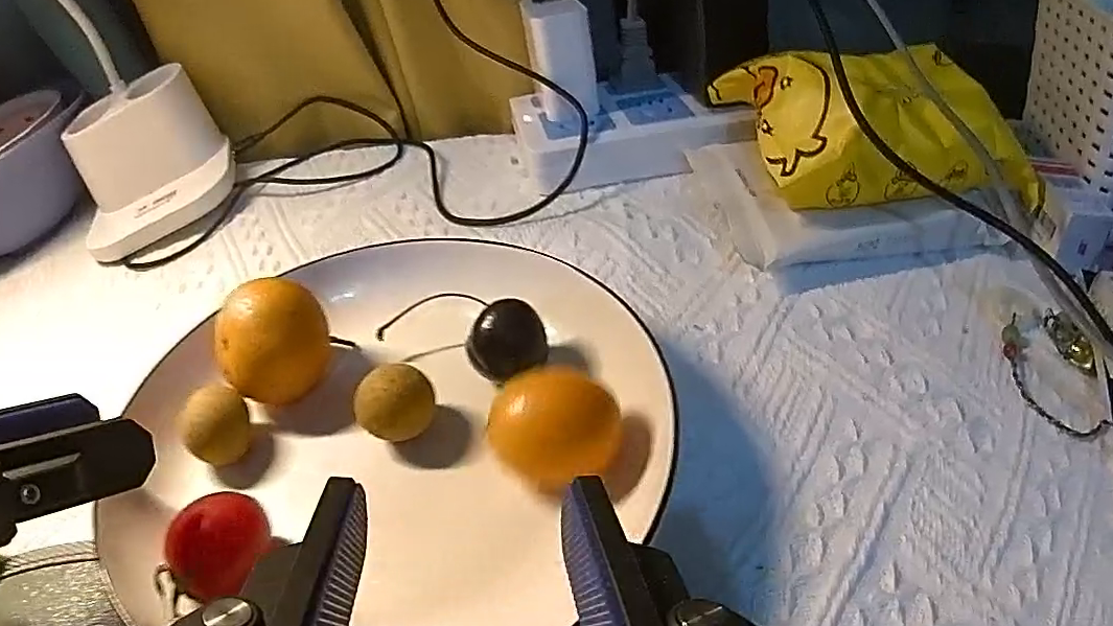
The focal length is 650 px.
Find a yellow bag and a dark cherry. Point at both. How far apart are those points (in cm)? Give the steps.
Yellow bag: at (822, 162), depth ~ 21.5 cm
Dark cherry: at (509, 337), depth ~ 20.0 cm
Difference in the image plane ~ 14.0 cm
Depth difference = 21.5 - 20.0 = 1.5 cm
Straight-line distance = sqrt(difference in the image plane**2 + depth difference**2) = sqrt(14.0**2 + 1.5**2) = 14.1 cm
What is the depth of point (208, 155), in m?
0.372
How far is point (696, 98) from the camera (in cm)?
30.2
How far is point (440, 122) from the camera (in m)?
0.375
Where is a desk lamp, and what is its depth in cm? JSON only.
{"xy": [148, 148], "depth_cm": 35.0}
